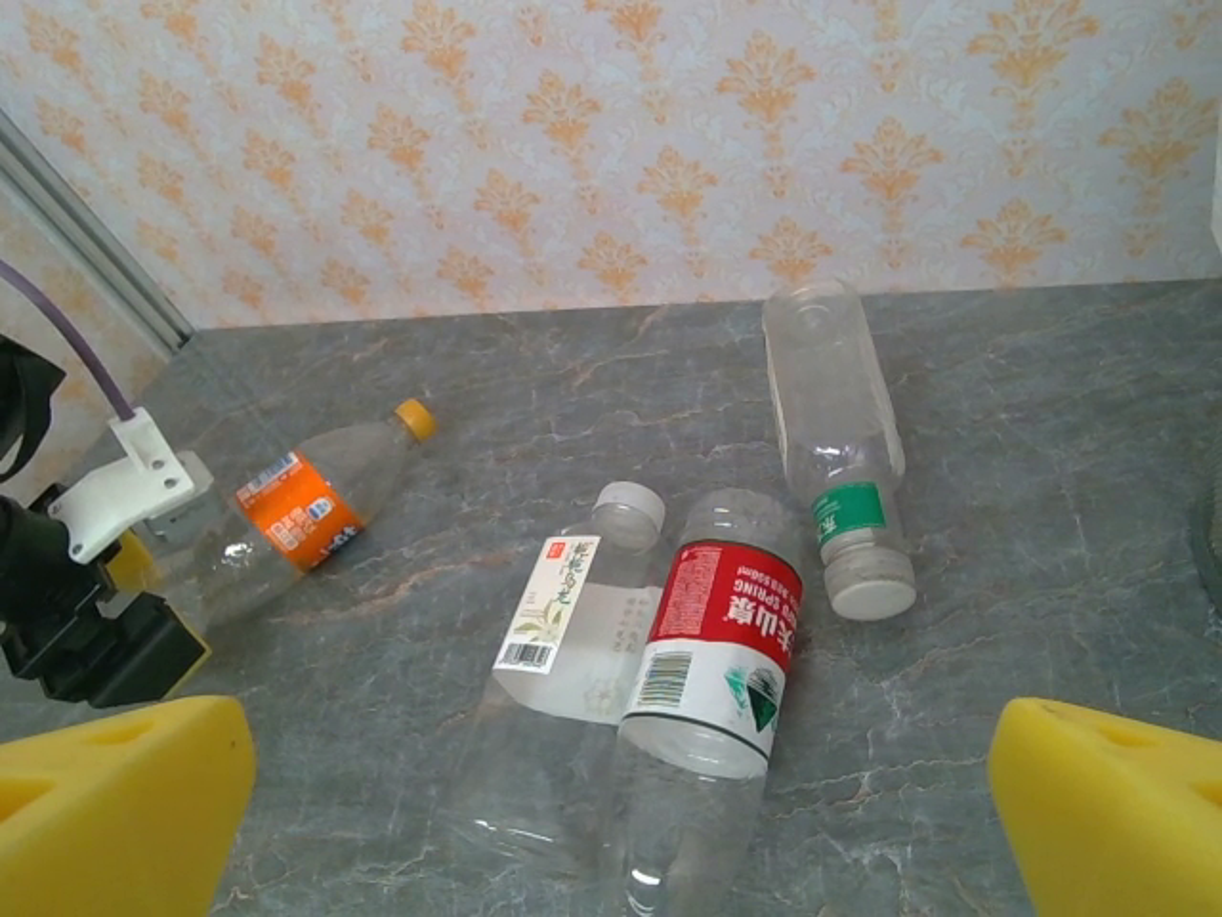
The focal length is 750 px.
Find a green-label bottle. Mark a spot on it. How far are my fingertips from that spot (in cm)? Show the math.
Where the fingertips would meet: pixel (621, 733), depth ≈ 9.3 cm
Green-label bottle: pixel (841, 459), depth ≈ 37.5 cm
Ahead = object depth − fingertip depth = 37.5 − 9.3 = 28.2 cm
Right of the fingertips ≈ 11.1 cm
Down from the fingertips ≈ -3.2 cm
Straight-line distance = √(ahead² + right² + down²) = √(28.2² + 11.1² + (-3.2)²) = 30.5 cm
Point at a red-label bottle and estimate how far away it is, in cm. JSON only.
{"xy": [711, 660], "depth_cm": 32.0}
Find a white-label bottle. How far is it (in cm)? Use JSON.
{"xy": [554, 612], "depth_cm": 37.0}
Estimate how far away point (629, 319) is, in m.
0.601
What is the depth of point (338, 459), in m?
0.548
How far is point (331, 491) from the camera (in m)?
0.479
